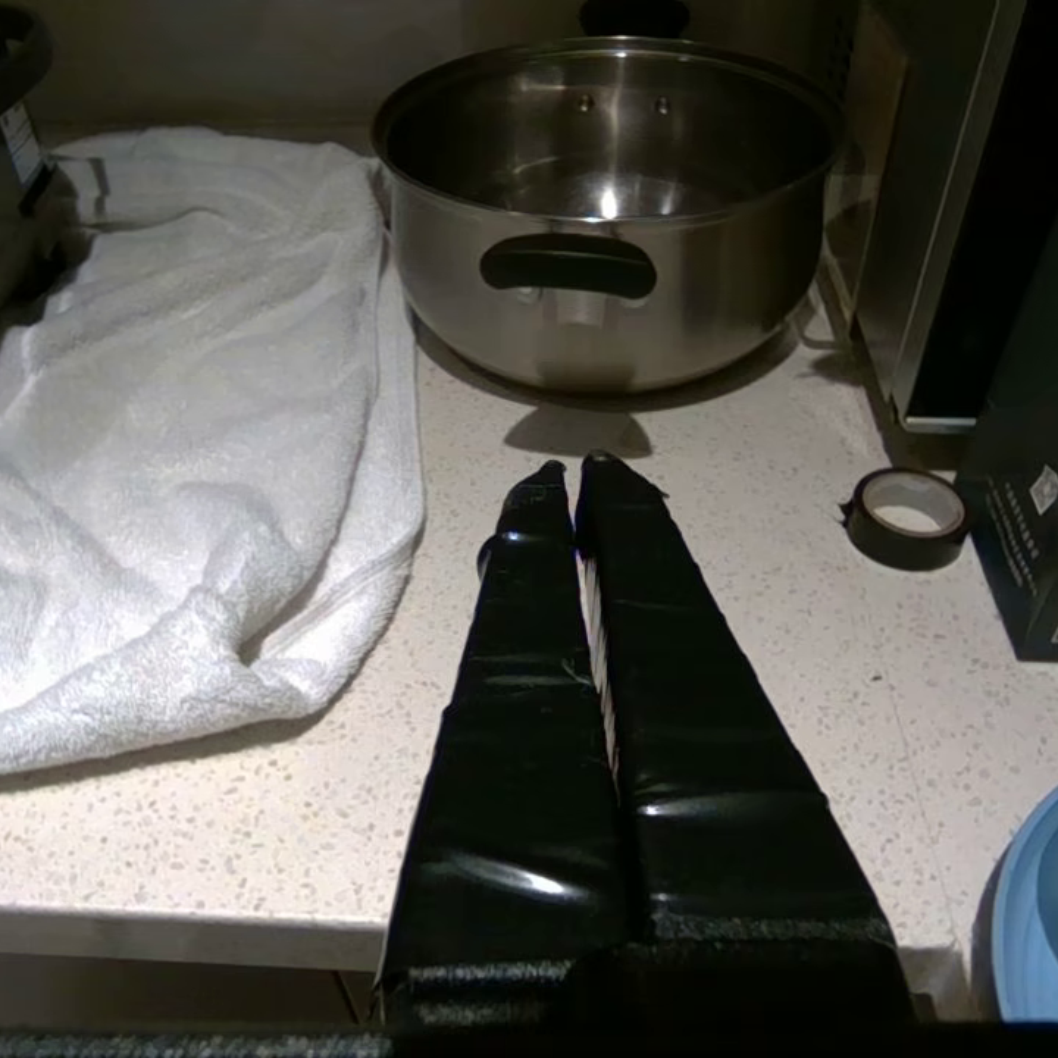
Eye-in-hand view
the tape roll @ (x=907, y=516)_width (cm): 5.4
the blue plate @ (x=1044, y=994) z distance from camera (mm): 286
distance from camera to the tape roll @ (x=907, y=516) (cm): 44.4
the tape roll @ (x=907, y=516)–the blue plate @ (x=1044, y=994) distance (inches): 8.6
